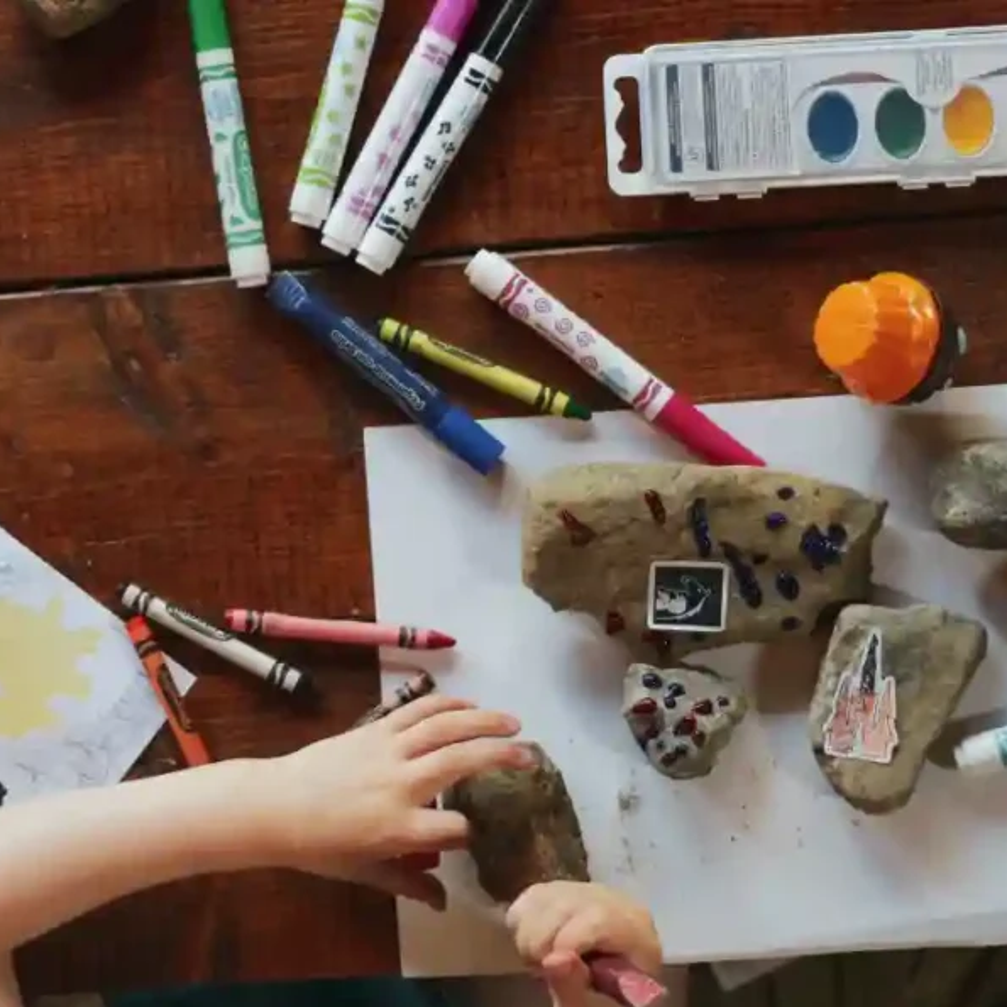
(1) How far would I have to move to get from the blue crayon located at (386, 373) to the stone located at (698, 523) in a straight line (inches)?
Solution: Just about 5.1 in.
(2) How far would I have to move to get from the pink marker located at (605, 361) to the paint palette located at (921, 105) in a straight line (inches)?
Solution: Just about 5.9 in.
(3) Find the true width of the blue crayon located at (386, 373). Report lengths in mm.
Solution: I'd estimate 13 mm.
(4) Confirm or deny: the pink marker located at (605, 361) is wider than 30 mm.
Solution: no
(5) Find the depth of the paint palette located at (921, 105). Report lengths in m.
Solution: I'd estimate 0.949 m.
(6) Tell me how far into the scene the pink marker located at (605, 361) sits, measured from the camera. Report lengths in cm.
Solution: Depth: 95.8 cm.
